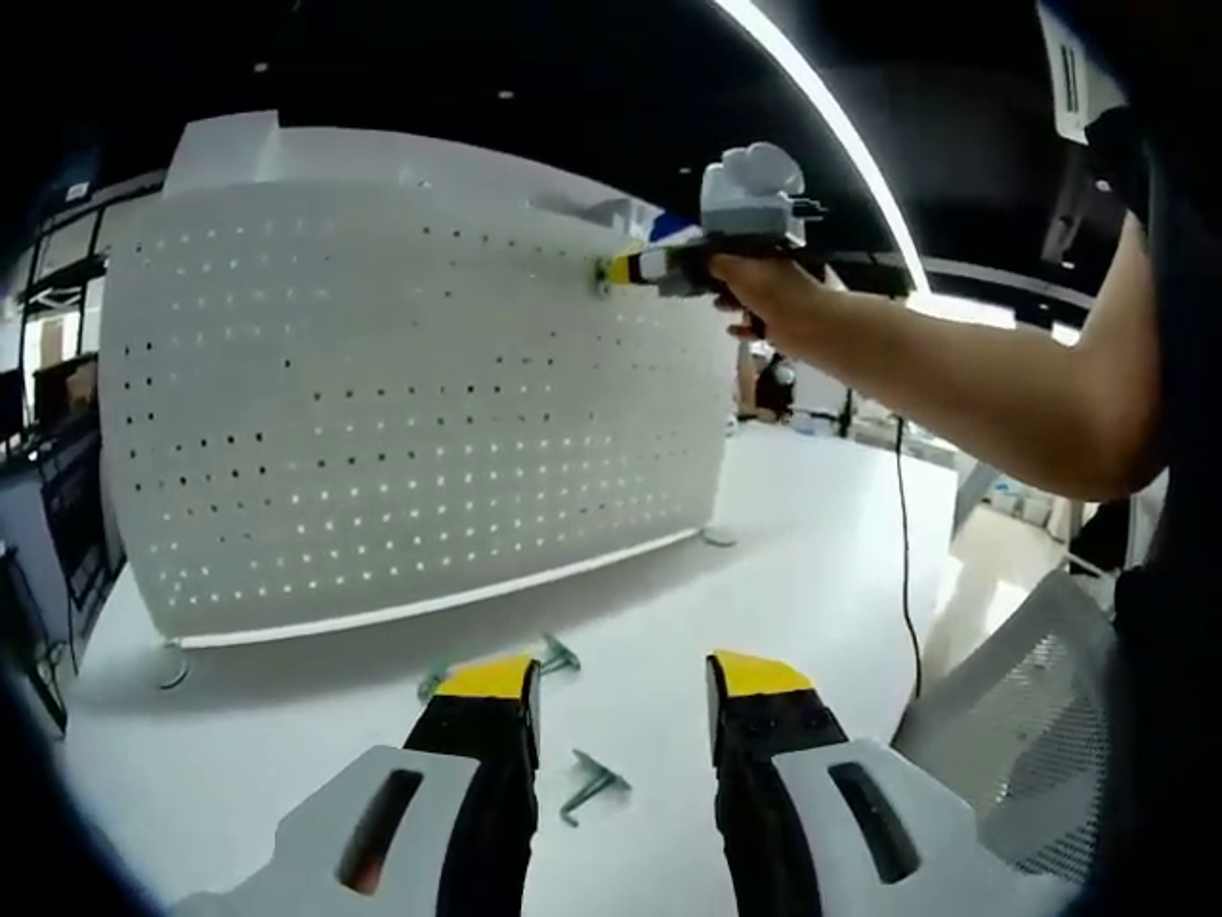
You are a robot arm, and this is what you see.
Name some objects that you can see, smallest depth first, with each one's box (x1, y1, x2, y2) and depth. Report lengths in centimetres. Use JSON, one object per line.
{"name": "green metal hook", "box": [559, 749, 632, 827], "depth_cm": 19.7}
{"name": "green metal hook", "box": [416, 665, 451, 703], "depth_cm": 25.1}
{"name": "green metal hook", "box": [540, 634, 580, 674], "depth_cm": 30.6}

